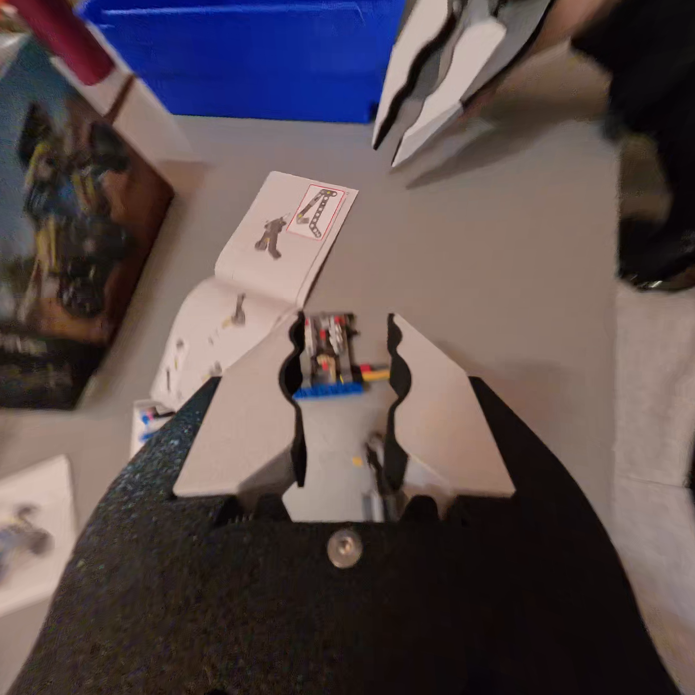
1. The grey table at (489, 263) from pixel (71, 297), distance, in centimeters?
~36.5cm
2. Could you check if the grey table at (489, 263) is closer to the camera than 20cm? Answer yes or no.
no
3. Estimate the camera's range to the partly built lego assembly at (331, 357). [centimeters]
About 24.3cm from the camera.
